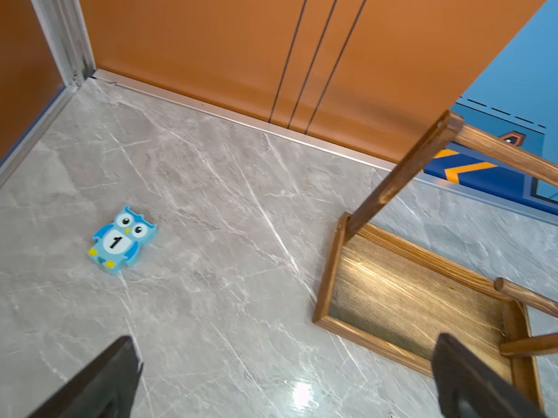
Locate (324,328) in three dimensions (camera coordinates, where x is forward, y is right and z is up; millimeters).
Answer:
(403, 58, -141)

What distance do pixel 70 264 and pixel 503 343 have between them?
58.7cm

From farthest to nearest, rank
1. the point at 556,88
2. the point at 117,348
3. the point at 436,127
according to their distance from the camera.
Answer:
1. the point at 556,88
2. the point at 436,127
3. the point at 117,348

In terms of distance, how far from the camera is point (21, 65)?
1.334 ft

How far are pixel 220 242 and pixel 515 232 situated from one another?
55.5 cm

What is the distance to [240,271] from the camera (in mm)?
412

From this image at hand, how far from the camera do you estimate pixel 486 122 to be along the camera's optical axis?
19.37 inches

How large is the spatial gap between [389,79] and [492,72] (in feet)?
0.468

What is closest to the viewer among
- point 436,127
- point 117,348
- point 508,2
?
point 117,348

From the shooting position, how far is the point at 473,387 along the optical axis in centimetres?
8.1

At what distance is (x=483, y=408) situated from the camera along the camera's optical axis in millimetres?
77

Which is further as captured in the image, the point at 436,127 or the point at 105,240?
the point at 105,240

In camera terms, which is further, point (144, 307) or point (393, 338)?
point (393, 338)

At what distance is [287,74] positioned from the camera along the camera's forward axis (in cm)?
47.9

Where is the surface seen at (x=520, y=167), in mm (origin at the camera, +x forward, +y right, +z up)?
(262, 215, 35)

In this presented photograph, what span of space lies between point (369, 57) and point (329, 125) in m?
0.146

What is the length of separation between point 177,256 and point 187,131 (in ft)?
0.650

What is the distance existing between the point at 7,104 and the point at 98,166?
0.135 meters

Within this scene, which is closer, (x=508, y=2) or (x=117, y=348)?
(x=117, y=348)

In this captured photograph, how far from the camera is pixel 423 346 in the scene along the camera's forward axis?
42.8 centimetres

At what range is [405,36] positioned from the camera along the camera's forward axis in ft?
1.301

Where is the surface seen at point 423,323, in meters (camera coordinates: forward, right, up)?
(0.442, 0.205, -0.150)

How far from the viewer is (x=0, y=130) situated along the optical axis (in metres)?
0.406
